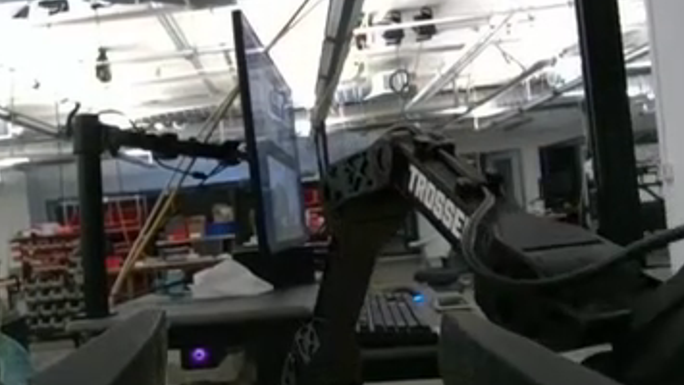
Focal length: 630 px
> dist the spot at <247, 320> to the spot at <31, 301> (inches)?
139.1 inches.
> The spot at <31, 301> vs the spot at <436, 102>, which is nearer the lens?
The spot at <31, 301>.
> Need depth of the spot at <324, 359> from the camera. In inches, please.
27.9 inches.
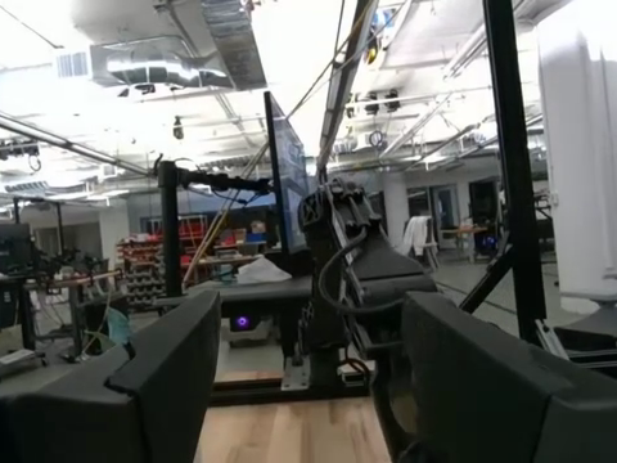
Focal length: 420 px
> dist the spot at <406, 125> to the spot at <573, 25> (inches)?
79.0 inches.
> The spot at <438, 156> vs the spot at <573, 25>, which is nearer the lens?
The spot at <573, 25>.
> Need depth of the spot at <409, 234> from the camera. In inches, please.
177.9 inches.
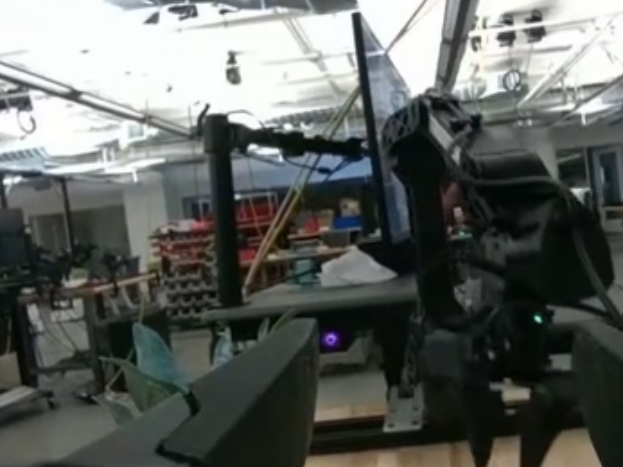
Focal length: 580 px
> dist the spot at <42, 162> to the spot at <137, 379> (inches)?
202.8 inches.
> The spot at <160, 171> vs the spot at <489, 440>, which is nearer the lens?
The spot at <489, 440>.
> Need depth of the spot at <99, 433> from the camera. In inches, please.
119.3 inches.
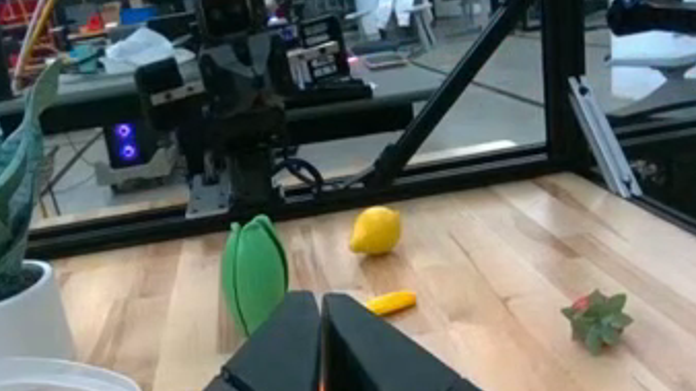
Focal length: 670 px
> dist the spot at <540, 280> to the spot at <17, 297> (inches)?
15.0 inches.
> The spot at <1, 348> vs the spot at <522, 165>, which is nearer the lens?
The spot at <1, 348>.
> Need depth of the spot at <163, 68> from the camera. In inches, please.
22.4 inches.
